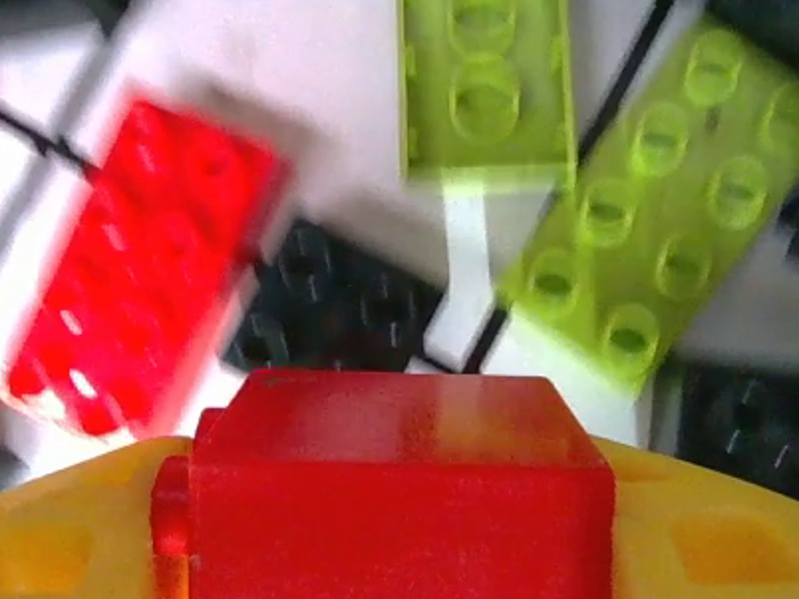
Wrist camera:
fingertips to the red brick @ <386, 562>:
27 millimeters.
